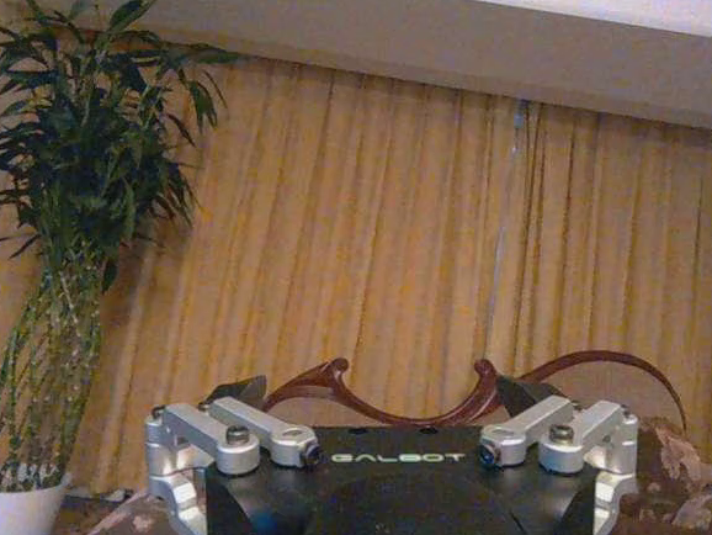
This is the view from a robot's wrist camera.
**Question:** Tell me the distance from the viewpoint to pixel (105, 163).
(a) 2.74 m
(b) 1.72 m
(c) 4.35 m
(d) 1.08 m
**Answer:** b

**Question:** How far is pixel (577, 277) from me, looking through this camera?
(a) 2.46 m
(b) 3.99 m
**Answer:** a

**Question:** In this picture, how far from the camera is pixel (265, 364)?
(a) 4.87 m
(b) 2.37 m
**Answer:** b

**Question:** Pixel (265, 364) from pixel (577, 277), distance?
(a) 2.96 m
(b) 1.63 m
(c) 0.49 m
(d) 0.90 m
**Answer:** b

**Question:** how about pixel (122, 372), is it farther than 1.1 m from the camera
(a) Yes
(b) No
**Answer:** a

